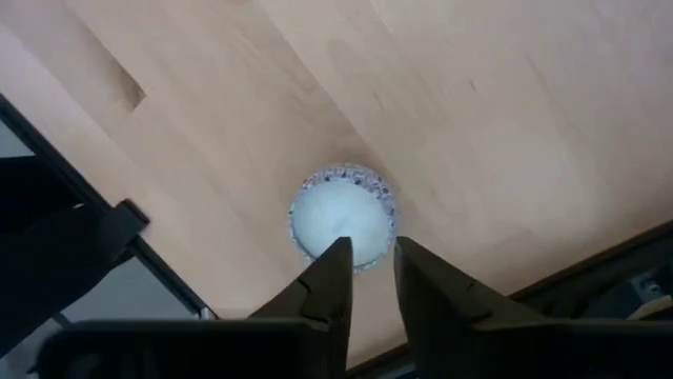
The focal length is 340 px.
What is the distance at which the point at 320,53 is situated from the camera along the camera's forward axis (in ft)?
0.622

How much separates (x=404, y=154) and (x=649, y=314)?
161 millimetres

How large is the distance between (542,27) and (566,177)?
81 mm

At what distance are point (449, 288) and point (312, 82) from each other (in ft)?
0.511

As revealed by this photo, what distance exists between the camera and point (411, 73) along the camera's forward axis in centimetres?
18.4

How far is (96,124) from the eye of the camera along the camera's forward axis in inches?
9.25

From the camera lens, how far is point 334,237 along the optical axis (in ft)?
0.632

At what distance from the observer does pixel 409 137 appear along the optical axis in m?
0.197

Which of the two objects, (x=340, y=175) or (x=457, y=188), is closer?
(x=340, y=175)

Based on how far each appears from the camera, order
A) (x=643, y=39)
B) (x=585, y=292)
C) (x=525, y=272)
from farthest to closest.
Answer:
(x=525, y=272) → (x=585, y=292) → (x=643, y=39)

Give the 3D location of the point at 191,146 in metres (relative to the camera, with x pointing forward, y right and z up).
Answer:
(0.226, -0.098, 0.029)

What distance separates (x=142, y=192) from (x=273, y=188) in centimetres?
10.3

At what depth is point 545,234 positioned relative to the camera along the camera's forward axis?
202 mm

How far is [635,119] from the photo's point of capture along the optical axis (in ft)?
0.563

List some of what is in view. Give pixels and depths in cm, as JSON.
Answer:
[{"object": "small white candle", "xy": [342, 219], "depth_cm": 18.7}]

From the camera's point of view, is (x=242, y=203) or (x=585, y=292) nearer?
(x=585, y=292)

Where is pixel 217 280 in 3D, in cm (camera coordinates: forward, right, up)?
(26.5, -9.5, -7.0)

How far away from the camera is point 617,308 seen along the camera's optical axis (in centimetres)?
18.1
